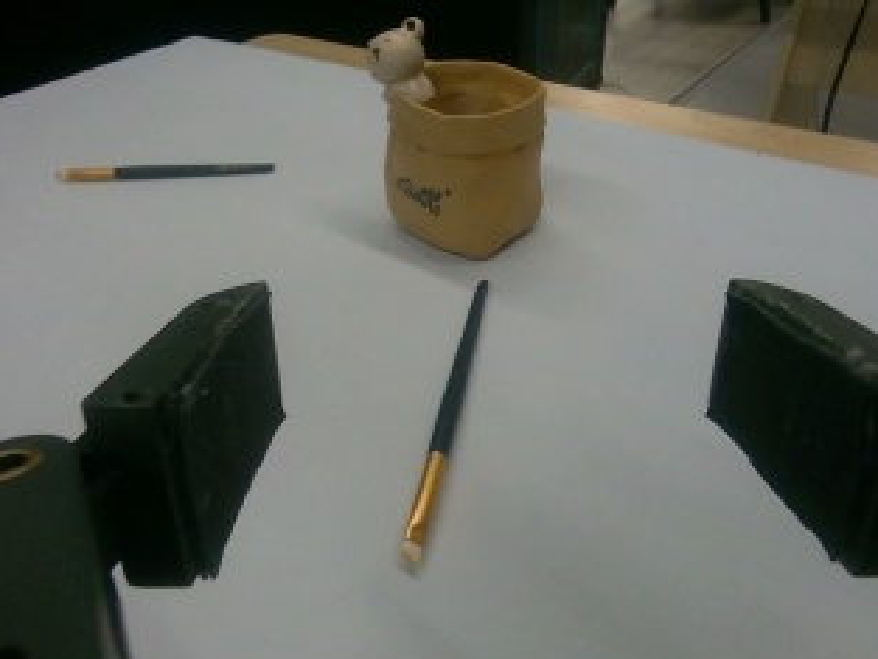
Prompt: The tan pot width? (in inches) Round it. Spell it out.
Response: Three inches.

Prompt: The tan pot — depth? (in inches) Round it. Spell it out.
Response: Eleven inches.

